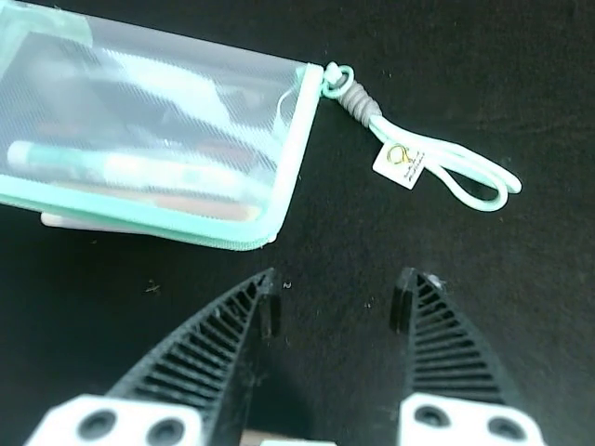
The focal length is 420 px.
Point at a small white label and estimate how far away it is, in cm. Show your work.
Position in the image: (400, 163)
Edge pixels: (380, 152), (420, 172)
Size in pixels = √((420 - 380)² + (172 - 152)²) = 45 px
True size ≈ 2.8 cm
Distance = focal length · true size / size in pixels = 420 · 2.8 / 45 = 26.1 cm
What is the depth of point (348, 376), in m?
0.248
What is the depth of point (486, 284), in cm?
25.5
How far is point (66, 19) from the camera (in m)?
0.262
